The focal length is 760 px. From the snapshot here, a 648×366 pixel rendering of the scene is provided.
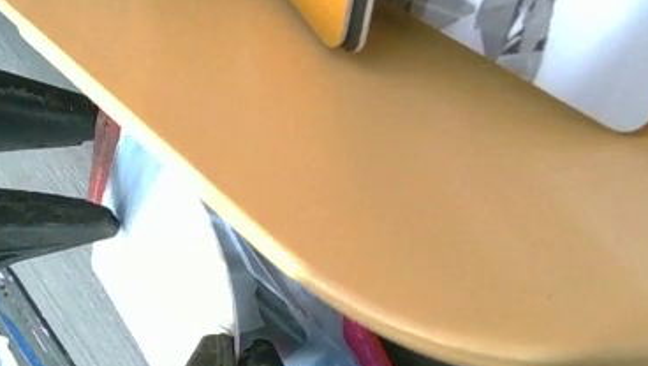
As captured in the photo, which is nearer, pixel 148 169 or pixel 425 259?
pixel 425 259

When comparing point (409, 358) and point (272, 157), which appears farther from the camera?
point (409, 358)

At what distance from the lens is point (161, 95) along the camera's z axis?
0.252 ft

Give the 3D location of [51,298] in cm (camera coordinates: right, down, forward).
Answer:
(-11.8, 5.0, 31.6)

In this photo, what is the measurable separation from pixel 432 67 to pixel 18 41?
170 mm

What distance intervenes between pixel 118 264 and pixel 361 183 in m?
0.137

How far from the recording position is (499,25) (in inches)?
3.05

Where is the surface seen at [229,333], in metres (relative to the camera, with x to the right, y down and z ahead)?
(-0.019, 0.030, 0.147)

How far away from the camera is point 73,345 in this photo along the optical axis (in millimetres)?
325

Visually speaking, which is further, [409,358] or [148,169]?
[148,169]

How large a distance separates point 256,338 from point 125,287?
0.064 meters

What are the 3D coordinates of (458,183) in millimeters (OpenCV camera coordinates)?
(12, 0, 68)

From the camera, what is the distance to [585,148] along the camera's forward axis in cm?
7.2

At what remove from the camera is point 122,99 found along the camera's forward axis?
76 millimetres

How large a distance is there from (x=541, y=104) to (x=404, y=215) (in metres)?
0.022

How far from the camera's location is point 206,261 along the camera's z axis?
0.499ft

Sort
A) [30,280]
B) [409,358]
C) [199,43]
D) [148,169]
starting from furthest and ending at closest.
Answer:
[30,280] > [148,169] > [409,358] > [199,43]

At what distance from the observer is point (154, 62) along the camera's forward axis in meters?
0.081

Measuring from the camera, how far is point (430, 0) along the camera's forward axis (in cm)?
8.2

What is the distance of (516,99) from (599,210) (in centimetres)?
2.0

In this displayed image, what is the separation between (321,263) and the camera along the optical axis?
61 mm

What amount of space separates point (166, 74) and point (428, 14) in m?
0.028

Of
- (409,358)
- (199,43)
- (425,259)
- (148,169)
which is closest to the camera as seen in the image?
(425,259)
